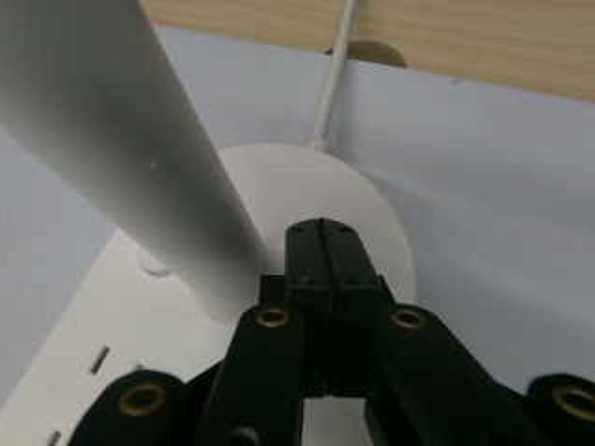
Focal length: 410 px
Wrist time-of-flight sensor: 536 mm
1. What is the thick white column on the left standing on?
The thick white column is standing on a flat white base with a rounded end.
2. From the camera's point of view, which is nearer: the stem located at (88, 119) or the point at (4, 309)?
Closer: the stem located at (88, 119)
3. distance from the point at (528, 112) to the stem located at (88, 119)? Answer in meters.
Around 0.168 m, point to point.
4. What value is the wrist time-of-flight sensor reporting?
The wrist time-of-flight sensor is reporting 536 mm.
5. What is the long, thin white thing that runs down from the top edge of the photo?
A cable
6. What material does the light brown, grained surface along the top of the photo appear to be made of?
Wood
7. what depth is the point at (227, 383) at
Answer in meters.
Maybe 0.053 m.
